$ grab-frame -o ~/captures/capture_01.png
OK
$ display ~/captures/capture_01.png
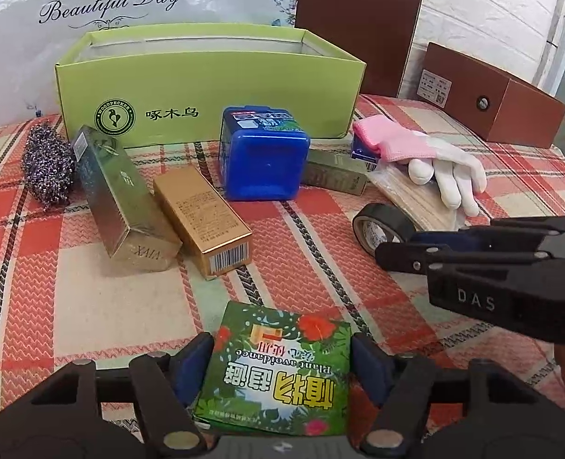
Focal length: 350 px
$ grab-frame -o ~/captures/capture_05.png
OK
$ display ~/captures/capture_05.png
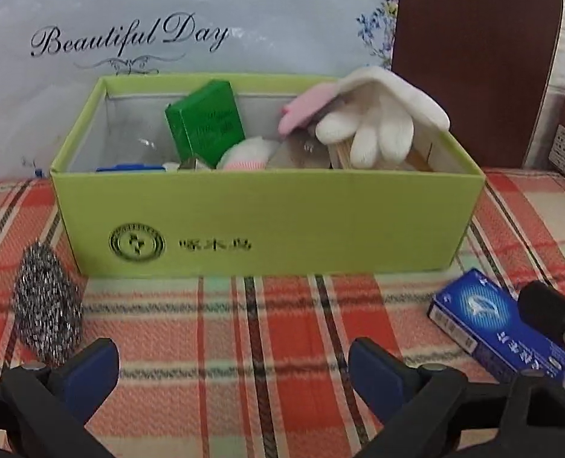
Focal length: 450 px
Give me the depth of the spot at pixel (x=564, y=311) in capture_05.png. 14.9 centimetres.
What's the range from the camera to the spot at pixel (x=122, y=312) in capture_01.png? 16.4 centimetres.
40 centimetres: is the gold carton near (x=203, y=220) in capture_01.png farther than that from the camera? No.
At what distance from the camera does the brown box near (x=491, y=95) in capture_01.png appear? 42.0 centimetres.
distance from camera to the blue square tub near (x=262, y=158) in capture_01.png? 23.0 centimetres.
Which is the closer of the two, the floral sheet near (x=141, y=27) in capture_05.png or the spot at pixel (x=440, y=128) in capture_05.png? The spot at pixel (x=440, y=128) in capture_05.png.
